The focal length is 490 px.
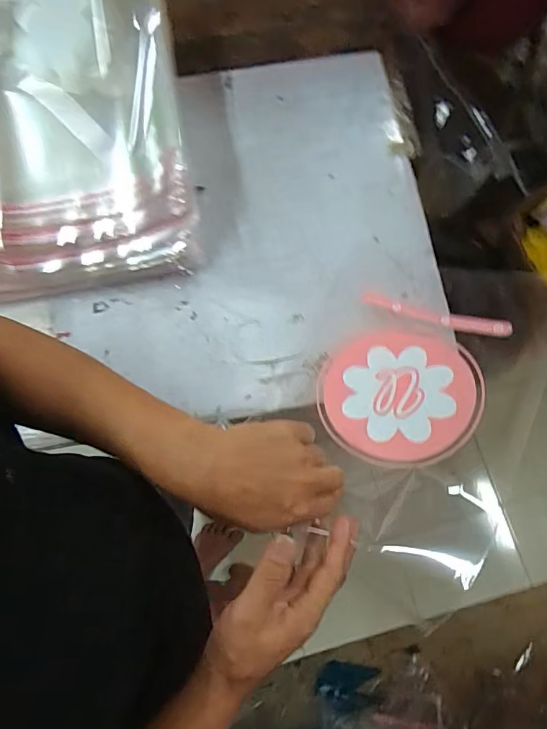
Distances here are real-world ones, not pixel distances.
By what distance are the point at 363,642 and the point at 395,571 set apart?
198 millimetres

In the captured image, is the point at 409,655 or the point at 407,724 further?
the point at 409,655

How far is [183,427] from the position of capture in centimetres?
35.4

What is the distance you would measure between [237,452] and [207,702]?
0.566 ft

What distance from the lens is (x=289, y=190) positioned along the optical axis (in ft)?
2.06

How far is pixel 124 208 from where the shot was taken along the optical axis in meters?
0.56

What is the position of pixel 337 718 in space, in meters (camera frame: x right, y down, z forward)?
(0.147, 0.812, 1.042)

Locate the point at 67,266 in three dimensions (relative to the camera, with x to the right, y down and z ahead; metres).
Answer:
(-0.227, -0.104, 0.569)

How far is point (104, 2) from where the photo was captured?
67.3 cm

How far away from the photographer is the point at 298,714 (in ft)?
3.50

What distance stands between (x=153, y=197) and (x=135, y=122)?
0.09 metres

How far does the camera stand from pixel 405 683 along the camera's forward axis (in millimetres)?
1075

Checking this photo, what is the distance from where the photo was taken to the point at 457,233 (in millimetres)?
1670

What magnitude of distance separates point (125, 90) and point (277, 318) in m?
0.35

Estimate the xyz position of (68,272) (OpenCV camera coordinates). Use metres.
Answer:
(-0.227, -0.099, 0.572)

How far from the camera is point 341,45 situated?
0.76 meters

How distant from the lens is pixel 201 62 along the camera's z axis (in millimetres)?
757

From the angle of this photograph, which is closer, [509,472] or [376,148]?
[376,148]

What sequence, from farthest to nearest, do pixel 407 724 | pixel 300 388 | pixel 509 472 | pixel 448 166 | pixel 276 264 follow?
1. pixel 509 472
2. pixel 407 724
3. pixel 448 166
4. pixel 276 264
5. pixel 300 388

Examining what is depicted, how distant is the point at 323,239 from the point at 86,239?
0.27 metres

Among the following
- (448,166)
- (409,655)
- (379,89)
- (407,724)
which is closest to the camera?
(379,89)

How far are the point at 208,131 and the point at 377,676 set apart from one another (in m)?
1.16

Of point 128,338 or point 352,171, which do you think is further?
point 352,171
